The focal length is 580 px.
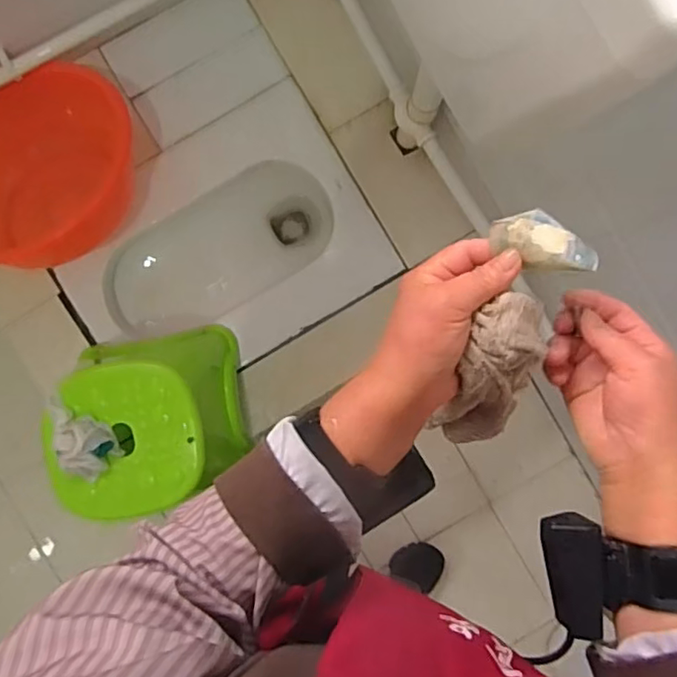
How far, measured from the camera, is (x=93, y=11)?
1.063m

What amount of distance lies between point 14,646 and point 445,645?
0.694 ft

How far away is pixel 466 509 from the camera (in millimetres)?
1363

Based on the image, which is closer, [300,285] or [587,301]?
[587,301]

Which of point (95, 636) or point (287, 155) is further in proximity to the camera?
point (287, 155)

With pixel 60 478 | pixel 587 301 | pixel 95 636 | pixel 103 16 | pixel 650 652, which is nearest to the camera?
pixel 95 636

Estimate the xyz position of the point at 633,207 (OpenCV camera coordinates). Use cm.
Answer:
(35.2, -15.6, 69.8)

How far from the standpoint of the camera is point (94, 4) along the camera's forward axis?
1.058 meters

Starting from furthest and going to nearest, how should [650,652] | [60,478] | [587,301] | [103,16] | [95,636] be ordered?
[103,16] → [60,478] → [587,301] → [650,652] → [95,636]

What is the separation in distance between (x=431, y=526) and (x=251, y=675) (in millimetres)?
1179

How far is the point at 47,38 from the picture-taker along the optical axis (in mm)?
1033

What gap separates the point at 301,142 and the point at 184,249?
315 mm

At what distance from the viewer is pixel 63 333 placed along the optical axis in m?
1.126

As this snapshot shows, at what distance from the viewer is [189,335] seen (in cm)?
110.2

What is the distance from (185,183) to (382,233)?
0.401m

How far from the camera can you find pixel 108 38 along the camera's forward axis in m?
1.111

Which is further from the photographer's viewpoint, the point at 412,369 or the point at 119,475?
the point at 119,475

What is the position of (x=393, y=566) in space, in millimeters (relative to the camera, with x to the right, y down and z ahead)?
(124, 513, 1316)

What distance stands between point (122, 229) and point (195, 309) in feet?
0.690

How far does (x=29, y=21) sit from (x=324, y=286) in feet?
2.264

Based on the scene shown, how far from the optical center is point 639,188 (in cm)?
67.5

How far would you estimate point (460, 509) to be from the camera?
4.481 ft

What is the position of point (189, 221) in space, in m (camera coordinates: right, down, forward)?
(-0.297, -0.233, 1.169)
